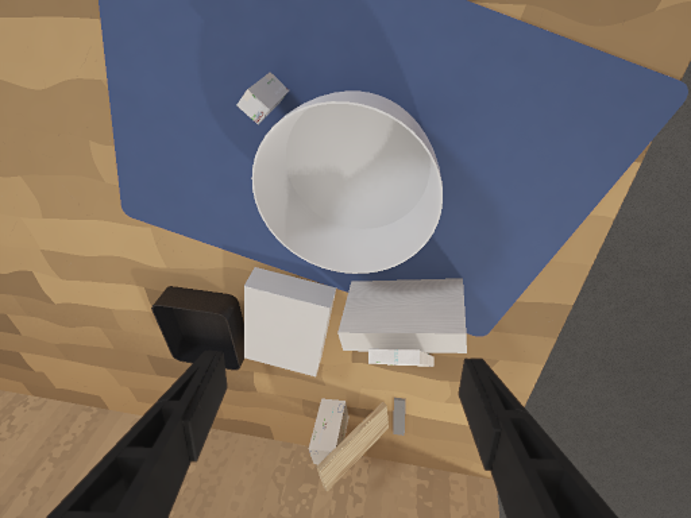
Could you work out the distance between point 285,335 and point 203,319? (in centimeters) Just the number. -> 15.6
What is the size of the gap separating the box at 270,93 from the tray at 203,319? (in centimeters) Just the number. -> 29.0
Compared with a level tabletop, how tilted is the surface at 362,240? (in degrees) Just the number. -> 77
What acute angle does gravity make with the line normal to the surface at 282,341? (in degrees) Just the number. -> 0
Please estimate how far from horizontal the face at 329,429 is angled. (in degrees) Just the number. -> 90
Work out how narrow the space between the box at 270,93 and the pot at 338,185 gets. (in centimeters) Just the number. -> 1.1
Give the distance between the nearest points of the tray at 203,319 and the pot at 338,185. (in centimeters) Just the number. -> 19.4
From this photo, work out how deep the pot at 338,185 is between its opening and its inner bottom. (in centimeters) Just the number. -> 6.3
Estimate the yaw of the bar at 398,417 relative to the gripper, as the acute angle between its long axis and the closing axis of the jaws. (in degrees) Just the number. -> 85
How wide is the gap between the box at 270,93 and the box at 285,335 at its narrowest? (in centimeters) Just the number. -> 21.7
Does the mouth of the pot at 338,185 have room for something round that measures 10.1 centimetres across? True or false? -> True.
